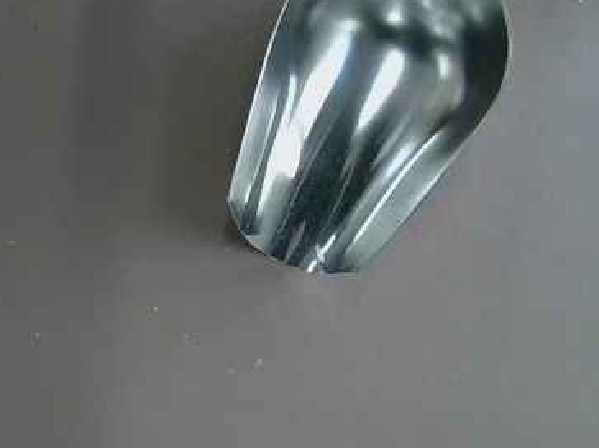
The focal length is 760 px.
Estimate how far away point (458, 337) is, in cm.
35.7
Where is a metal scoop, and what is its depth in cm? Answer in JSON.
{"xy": [381, 74], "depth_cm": 32.7}
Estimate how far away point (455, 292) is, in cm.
35.7
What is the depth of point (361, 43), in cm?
32.6
